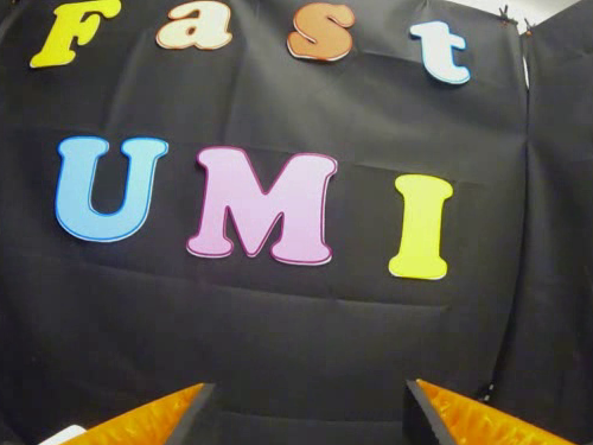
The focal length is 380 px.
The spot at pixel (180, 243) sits 92.9 centimetres from the camera.
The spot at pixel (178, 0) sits 99.5 centimetres from the camera.
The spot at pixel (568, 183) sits 91.3 centimetres from the camera.
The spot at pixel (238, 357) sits 91.1 centimetres from the camera.
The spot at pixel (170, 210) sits 93.5 centimetres from the camera.
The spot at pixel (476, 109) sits 107.1 centimetres from the camera.
